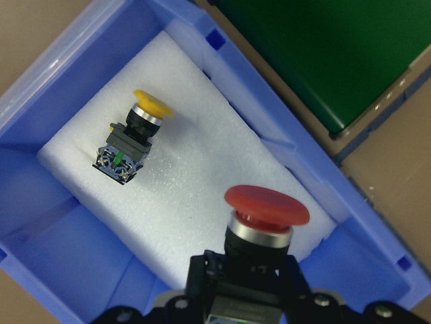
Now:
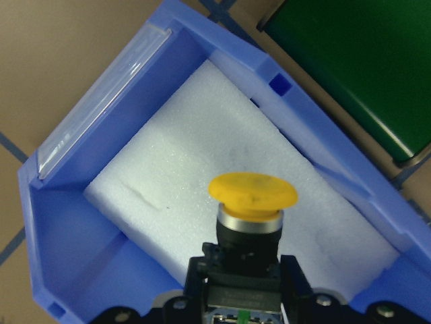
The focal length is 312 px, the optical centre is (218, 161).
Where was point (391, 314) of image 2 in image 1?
on the gripper
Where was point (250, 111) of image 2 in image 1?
[202, 82]
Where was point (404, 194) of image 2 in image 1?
[343, 171]
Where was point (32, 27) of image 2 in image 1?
out of view
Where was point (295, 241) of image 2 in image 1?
hidden
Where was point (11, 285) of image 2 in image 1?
out of view
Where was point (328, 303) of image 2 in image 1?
on the gripper
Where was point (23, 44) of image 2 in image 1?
out of view
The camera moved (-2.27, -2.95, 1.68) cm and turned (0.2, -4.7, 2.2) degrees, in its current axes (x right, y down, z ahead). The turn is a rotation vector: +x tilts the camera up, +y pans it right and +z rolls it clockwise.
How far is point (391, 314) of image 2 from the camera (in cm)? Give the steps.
In image 1: it moves with the camera, so can't triangulate
Depth ≈ 10.1 cm
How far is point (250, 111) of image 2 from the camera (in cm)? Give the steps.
In image 1: (202, 82)
Lens distortion: small
Corrected for the turn = (202, 82) rotated by (-0.2, 4.7, -2.2) degrees = (225, 83)
Disparity in y = 83 − 111 = -28 px
Pixels from centre = 83 − 161 = -78 px
Depth = (focal length × move down − pixels from centre × move ahead) ÷ disparity = (312 × (-2.95) − (-78) × 1.68) ÷ (-28) = (-920.4 − (-131.04)) ÷ (-28) = -789.36 ÷ (-28) = 28.2 cm
